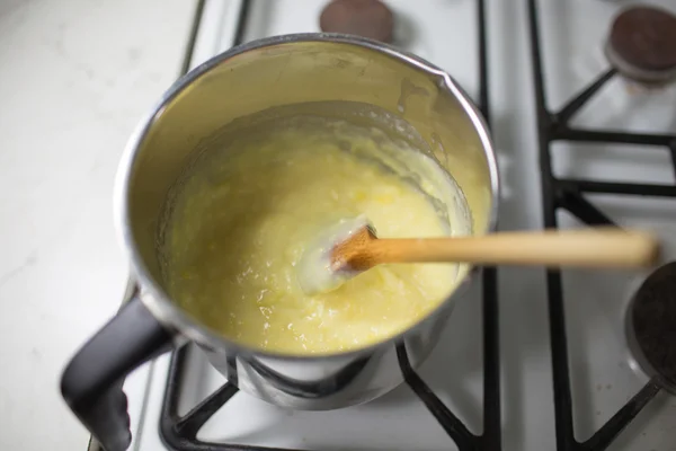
Find the depth of the wooden spoon located at (485, 253).
Around 43.3 centimeters.
72 centimeters — is the spot at (388, 71) closer than that to the camera?
Yes.
Which of the spot at (301, 44) and the spot at (523, 135) is at the front, depth-wise?
The spot at (301, 44).
What's the 3D distance the wooden spoon located at (485, 253) to the spot at (388, 71)?
Around 17.0 centimeters.
How far is the spot at (312, 106) from where the picture was taken?
Around 61.9 centimeters.
Please give distance of the spot at (301, 44) from the spot at (523, 135).
Around 18.3 centimeters.
